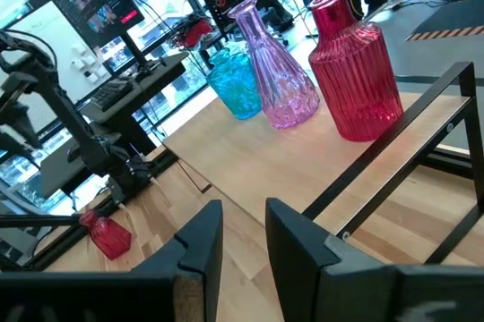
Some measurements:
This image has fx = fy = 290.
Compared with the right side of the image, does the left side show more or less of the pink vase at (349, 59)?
less

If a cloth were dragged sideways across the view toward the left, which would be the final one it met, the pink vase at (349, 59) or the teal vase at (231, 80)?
the teal vase

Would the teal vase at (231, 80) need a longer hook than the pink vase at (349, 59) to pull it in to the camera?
yes

